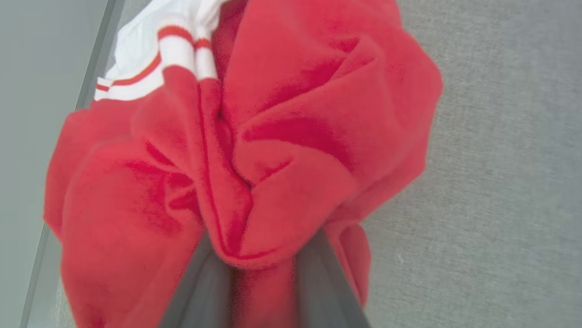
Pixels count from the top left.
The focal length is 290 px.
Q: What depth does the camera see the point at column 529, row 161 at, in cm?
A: 16.5 cm.
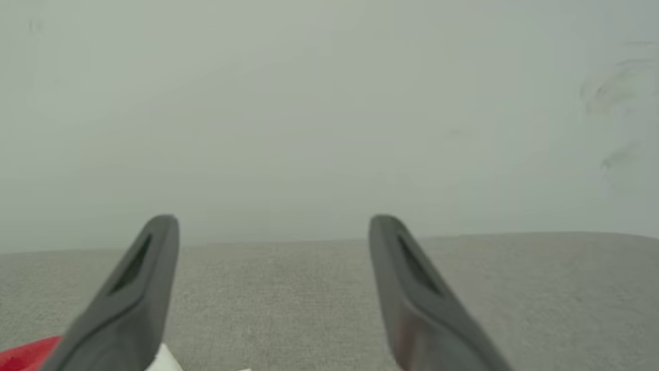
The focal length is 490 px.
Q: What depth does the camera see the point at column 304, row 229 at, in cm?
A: 70.5 cm.
